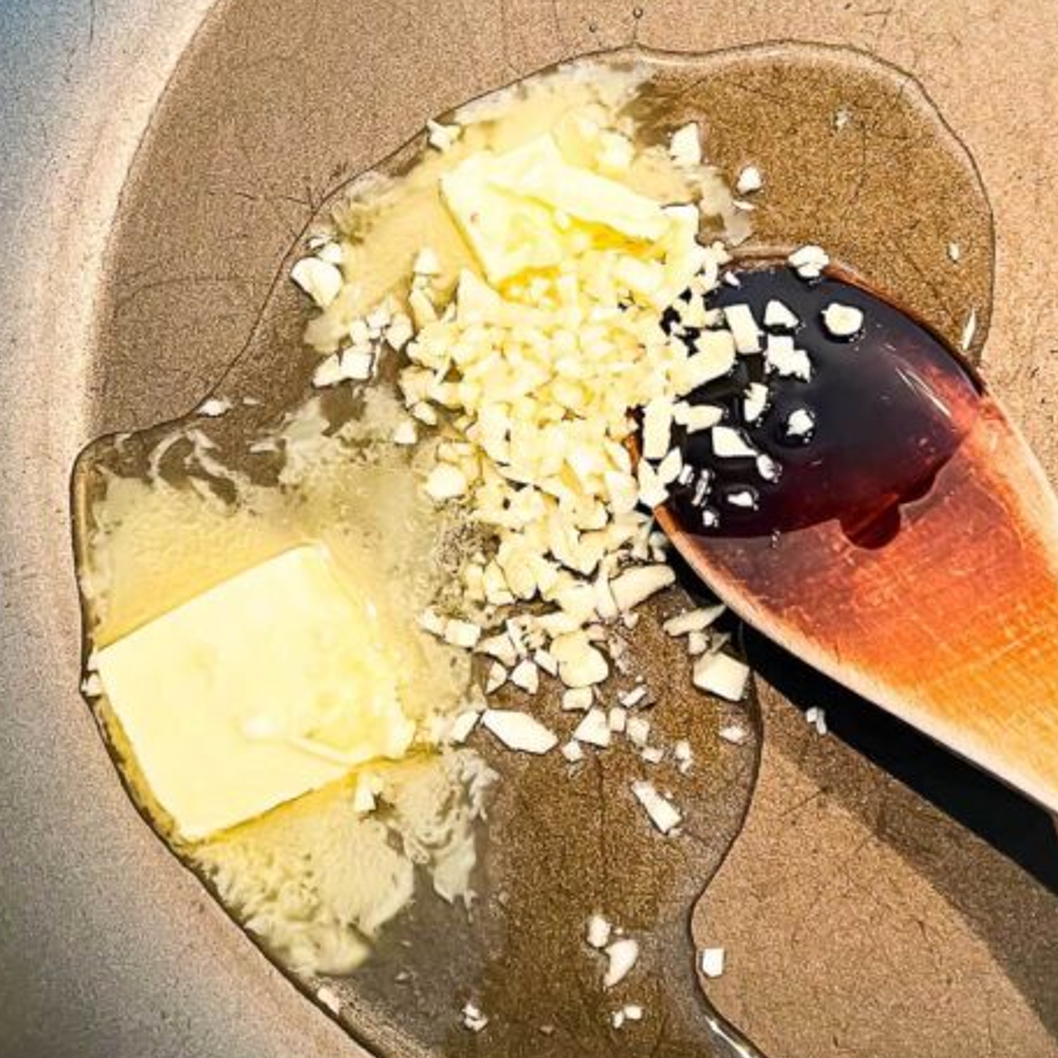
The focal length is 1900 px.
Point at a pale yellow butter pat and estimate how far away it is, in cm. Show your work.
Position in the image: (256, 692)
Endpoints: (133, 752), (381, 627)
Span in the image = sqrt((381 - 133)^2 + (752 - 627)^2) = 278 px
Real span ≈ 3.4 cm
Distance from the camera = focal length * real span / span in the image = 1900 * 3.4 / 278 = 23.2 cm
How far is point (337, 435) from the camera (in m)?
0.248
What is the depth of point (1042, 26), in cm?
25.2
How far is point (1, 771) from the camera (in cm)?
24.0
